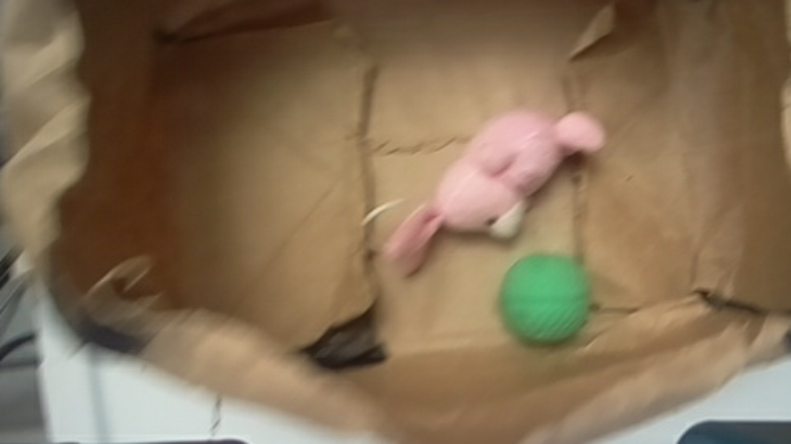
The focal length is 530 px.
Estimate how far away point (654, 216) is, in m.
0.26
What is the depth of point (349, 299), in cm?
24.7
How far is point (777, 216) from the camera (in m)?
0.21
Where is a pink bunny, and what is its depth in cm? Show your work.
Pixel: (518, 149)
Endpoints: (460, 157), (522, 217)
Apparent size = √((522 - 460)² + (217 - 157)²) = 86 px
Actual size ≈ 3.8 cm
Distance from the camera = focal length × actual size / apparent size = 530 × 3.8 / 86 = 23.4 cm
